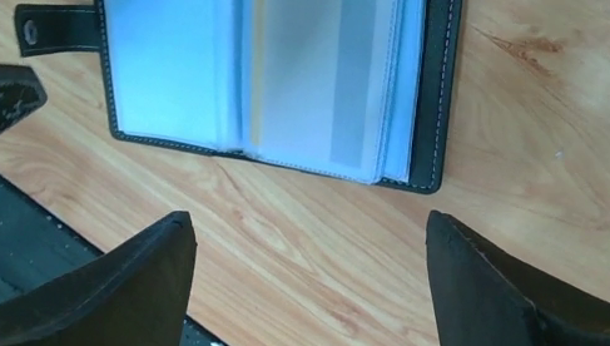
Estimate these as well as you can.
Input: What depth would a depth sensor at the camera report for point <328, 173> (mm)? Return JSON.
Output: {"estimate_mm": 216}
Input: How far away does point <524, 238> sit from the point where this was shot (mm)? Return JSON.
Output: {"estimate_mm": 206}
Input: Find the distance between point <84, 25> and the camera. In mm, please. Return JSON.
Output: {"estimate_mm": 244}
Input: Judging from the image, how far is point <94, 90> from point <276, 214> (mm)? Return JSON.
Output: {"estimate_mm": 109}
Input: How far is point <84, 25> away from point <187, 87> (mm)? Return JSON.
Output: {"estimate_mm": 60}
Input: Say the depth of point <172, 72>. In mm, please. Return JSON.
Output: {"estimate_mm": 231}
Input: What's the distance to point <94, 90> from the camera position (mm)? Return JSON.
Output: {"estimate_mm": 262}
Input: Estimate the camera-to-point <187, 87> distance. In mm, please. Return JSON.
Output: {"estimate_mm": 230}
